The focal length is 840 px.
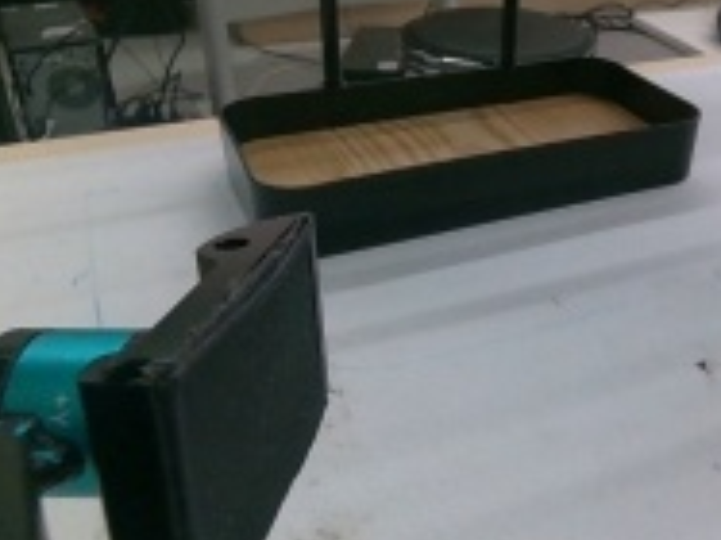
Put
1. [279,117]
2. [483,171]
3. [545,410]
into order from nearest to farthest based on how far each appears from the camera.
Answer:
[545,410] < [483,171] < [279,117]

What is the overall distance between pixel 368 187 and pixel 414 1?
74.86 inches

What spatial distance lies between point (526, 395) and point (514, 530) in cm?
5.5

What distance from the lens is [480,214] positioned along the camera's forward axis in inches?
13.93

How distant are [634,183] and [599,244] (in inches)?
2.14

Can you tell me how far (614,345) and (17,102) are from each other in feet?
5.27

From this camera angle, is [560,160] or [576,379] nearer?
[576,379]

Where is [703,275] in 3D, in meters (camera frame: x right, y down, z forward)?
(0.136, 0.003, 0.315)

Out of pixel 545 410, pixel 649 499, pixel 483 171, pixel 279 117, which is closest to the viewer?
pixel 649 499

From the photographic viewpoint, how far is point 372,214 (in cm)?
33.2

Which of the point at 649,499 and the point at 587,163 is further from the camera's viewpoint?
the point at 587,163

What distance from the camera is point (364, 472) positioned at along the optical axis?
0.768ft

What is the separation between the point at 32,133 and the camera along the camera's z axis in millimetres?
1707

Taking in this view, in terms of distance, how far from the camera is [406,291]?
1.032ft

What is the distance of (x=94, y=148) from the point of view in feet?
1.48

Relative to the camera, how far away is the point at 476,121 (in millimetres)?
433

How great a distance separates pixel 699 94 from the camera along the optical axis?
1.700 ft

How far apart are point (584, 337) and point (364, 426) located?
85 millimetres

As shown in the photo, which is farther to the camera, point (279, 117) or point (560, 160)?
point (279, 117)

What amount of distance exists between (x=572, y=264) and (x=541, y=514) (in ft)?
0.45

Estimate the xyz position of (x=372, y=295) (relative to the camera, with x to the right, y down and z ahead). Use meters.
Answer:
(0.005, 0.009, 0.314)

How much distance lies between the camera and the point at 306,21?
2125 millimetres

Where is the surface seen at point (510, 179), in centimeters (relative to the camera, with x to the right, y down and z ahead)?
(6.3, -3.8, 34.6)
